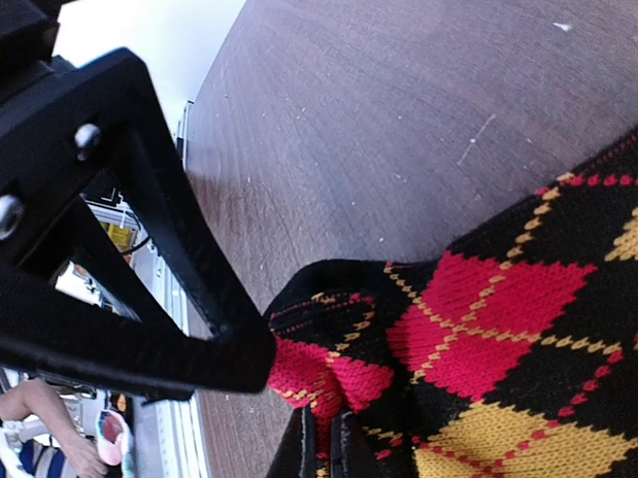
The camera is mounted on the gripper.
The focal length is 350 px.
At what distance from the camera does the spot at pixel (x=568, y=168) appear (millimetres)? About 67 mm.
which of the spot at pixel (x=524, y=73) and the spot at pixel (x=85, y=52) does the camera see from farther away The spot at pixel (x=85, y=52).
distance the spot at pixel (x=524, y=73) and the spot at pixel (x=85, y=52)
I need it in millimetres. About 636 mm.
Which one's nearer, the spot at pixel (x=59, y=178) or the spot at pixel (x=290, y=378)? The spot at pixel (x=59, y=178).
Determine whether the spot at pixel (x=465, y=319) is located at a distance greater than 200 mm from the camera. No.
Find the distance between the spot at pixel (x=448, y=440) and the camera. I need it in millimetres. About 70 mm.
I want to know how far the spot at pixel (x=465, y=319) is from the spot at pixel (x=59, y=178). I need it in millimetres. About 89 mm.
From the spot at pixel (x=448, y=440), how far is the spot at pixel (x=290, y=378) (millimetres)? About 44 mm.
